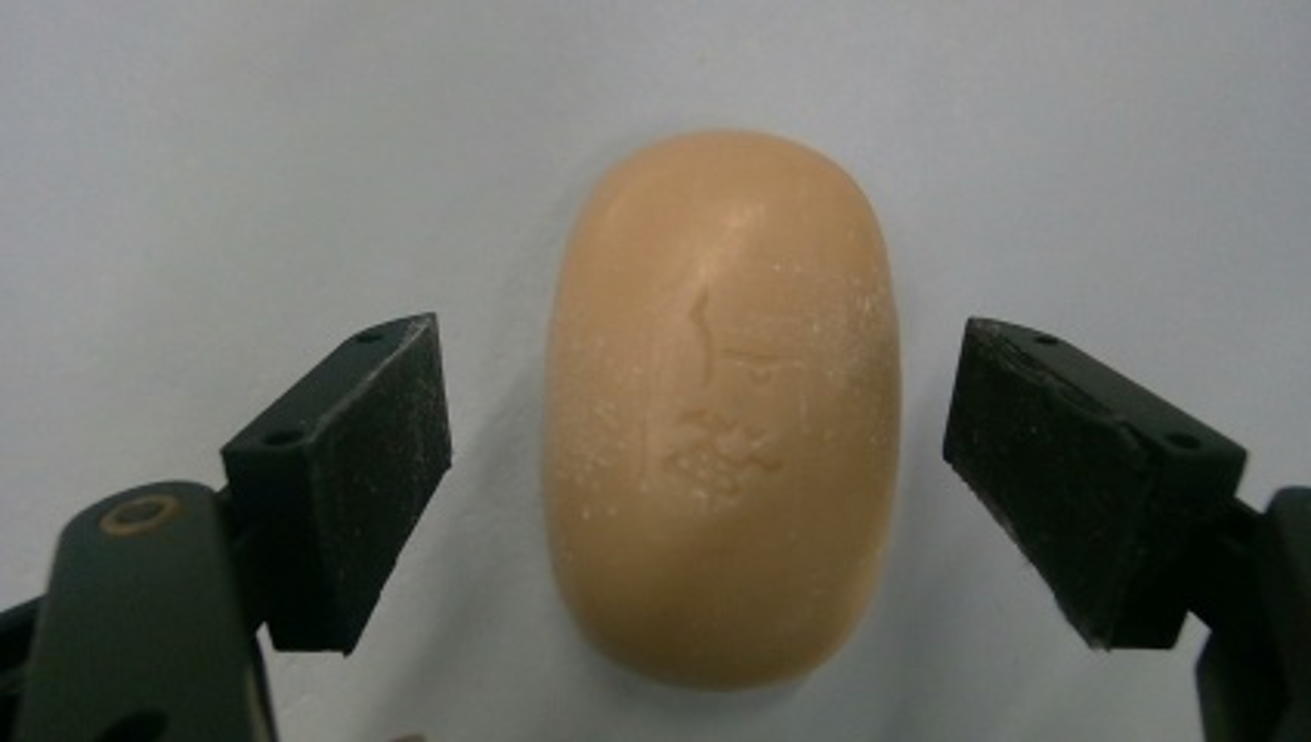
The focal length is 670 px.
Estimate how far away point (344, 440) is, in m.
0.075
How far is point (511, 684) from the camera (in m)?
0.125
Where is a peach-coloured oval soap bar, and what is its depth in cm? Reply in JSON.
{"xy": [725, 378], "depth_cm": 10.1}
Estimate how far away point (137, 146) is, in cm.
13.4
